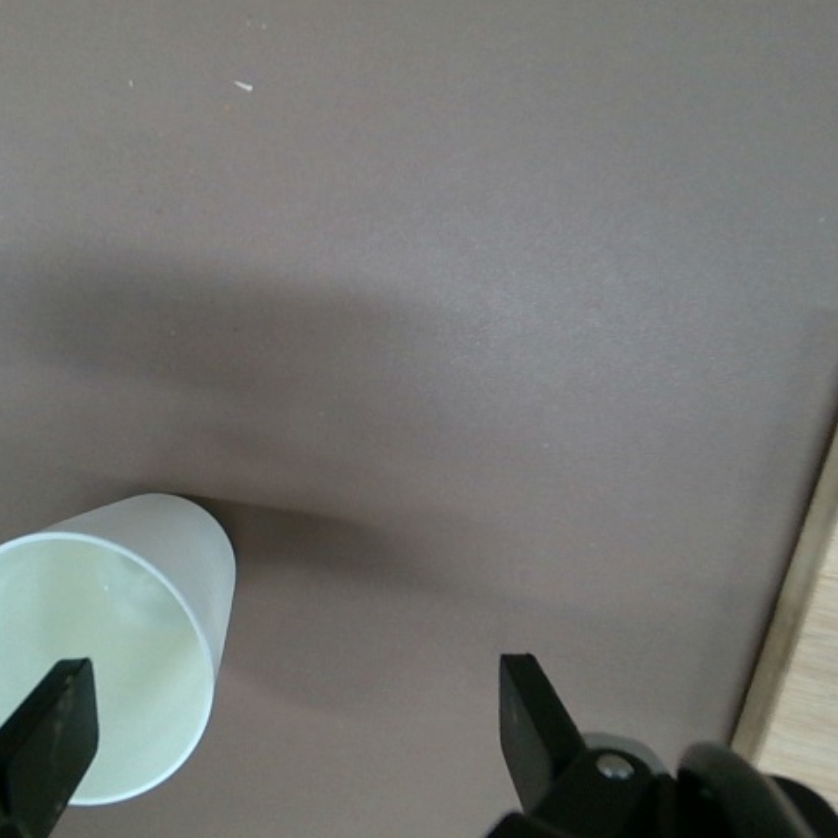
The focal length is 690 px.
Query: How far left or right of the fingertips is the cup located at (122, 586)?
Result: 7.0 cm to the left
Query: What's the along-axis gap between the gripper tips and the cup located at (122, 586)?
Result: ~9.2 cm
